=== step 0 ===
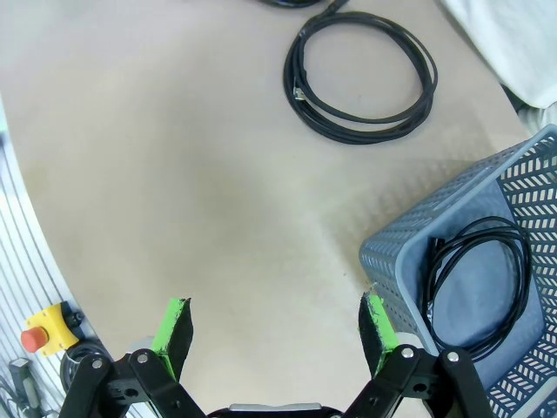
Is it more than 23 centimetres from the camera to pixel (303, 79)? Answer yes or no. Yes.
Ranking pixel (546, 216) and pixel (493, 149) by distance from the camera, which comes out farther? Of pixel (546, 216) and pixel (493, 149), the one sitting further away is pixel (493, 149).
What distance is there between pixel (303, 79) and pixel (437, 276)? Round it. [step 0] The straight-line distance between pixel (303, 79) and pixel (437, 276) is 25 centimetres.
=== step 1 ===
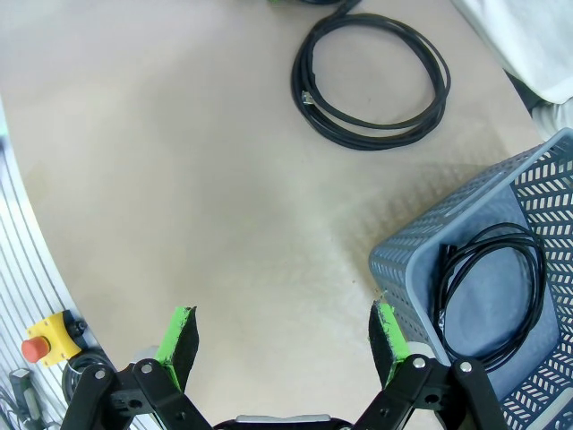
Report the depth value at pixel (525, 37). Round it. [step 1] Pixel (525, 37) is at a depth of 27 centimetres.
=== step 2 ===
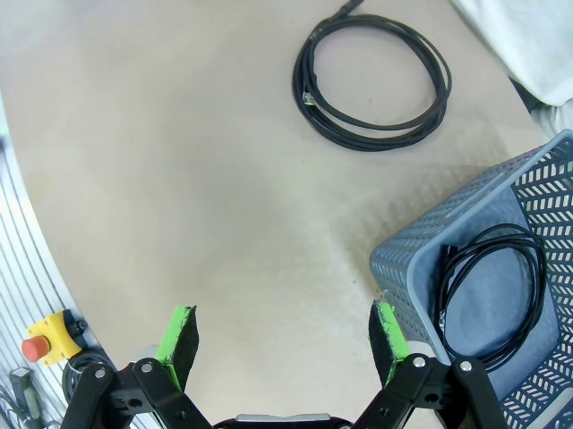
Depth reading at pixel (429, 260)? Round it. The camera sees pixel (429, 260) at a depth of 31 centimetres.
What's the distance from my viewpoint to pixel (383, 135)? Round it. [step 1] Pixel (383, 135) appears at a camera distance of 31 centimetres.
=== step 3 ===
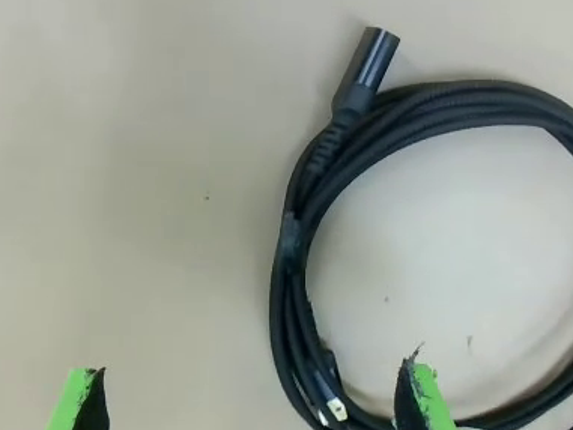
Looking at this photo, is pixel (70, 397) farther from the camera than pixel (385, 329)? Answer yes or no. No.
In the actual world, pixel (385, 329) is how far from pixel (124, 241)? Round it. The real-world distance between pixel (385, 329) and pixel (124, 241) is approximately 11 centimetres.
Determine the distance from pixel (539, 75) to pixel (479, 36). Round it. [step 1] The vector from pixel (539, 75) to pixel (479, 36) has a length of 10 centimetres.
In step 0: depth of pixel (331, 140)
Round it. The distance from the camera to pixel (331, 140) is 31 centimetres.
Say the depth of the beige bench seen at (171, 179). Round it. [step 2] Measured from the camera, the beige bench seen at (171, 179) is 31 centimetres away.
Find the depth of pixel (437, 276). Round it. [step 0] Pixel (437, 276) sits 31 centimetres from the camera.
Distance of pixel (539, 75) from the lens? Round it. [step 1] The distance from the camera to pixel (539, 75) is 29 centimetres.
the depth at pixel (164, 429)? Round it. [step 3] The z-distance from the camera to pixel (164, 429) is 23 centimetres.
